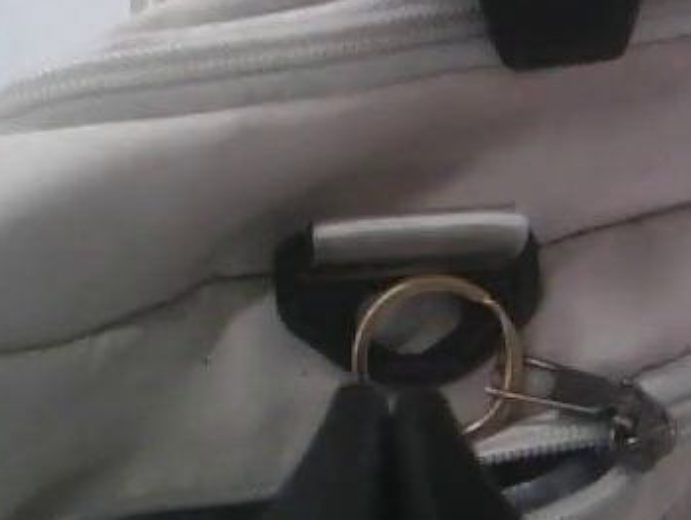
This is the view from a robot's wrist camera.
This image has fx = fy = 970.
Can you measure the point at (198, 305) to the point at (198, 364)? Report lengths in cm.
approx. 1.0 centimetres
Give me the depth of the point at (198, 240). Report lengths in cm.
approx. 15.9 centimetres
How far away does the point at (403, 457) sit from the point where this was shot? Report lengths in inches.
approx. 3.9 inches
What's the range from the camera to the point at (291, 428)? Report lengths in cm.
approx. 17.3 centimetres
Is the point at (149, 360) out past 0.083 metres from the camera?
yes
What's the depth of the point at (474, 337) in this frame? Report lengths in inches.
approx. 6.7 inches
